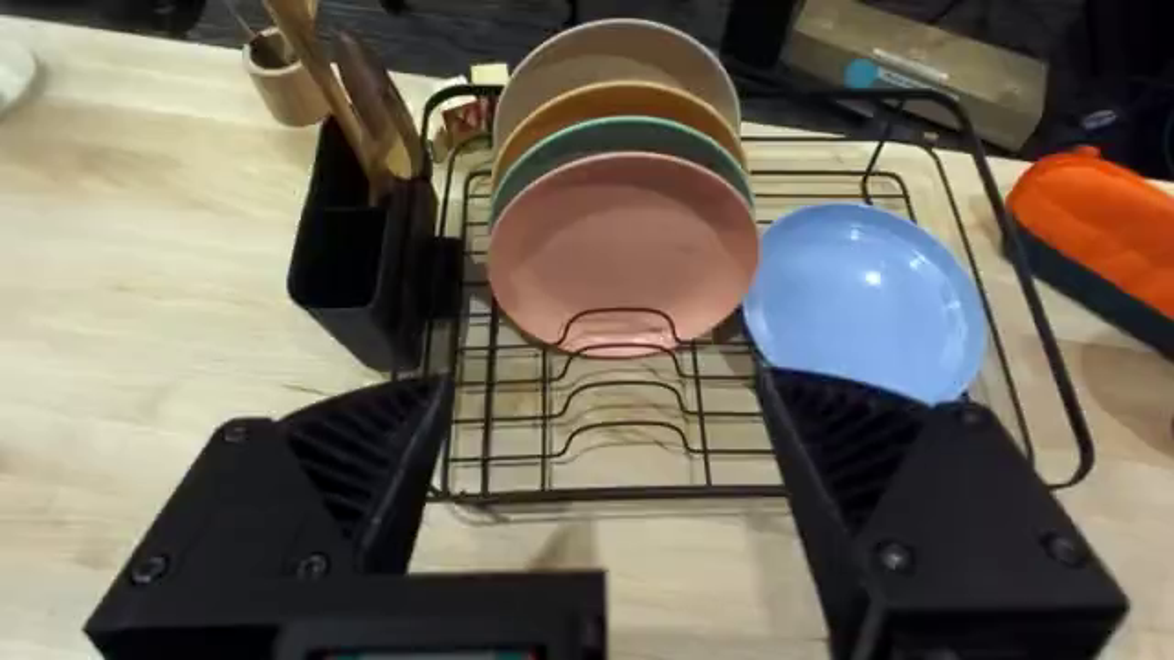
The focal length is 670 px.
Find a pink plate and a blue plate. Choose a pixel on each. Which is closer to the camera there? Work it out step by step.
Pink plate: at (626, 231), depth: about 43.3 cm
Blue plate: at (863, 310), depth: about 50.6 cm
Compare the depths: 43.3 < 50.6
Closer: pink plate
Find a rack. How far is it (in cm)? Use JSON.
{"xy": [560, 411], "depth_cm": 48.0}
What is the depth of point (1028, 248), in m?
0.54
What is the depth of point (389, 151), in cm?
33.1
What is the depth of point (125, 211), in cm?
54.6
